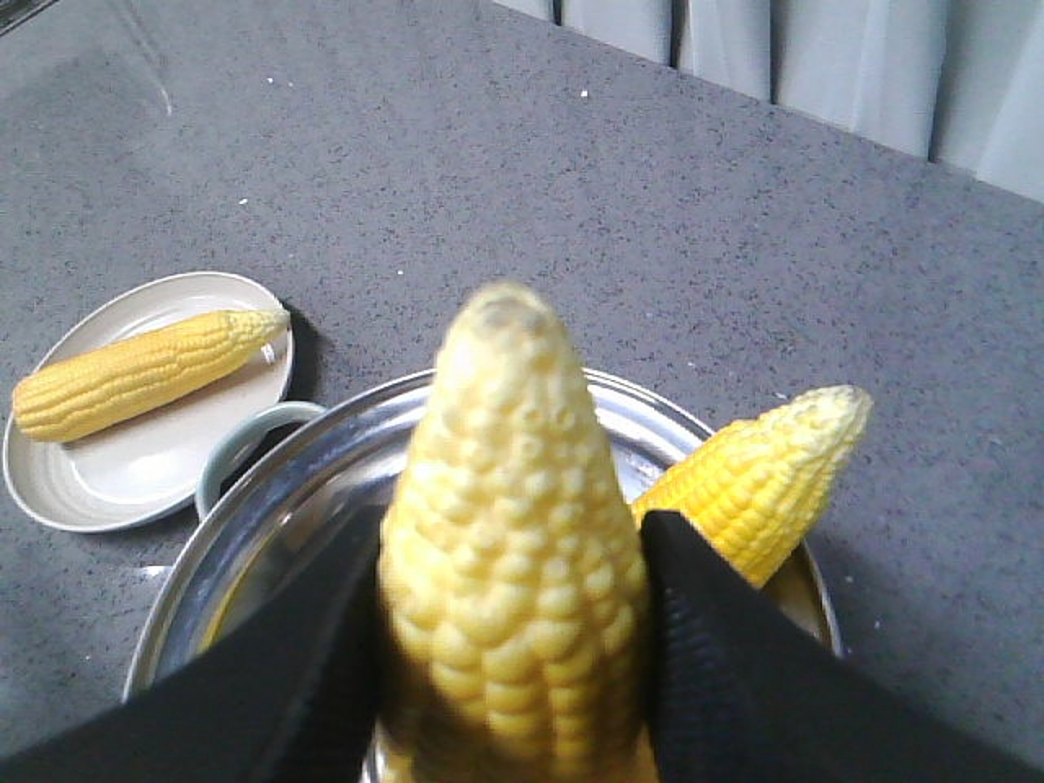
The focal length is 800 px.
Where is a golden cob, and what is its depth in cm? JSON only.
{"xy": [110, 384], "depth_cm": 49.4}
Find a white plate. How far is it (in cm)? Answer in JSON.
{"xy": [115, 480], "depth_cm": 50.9}
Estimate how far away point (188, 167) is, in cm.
71.6
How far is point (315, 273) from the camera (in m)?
0.595
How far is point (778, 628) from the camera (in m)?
0.085
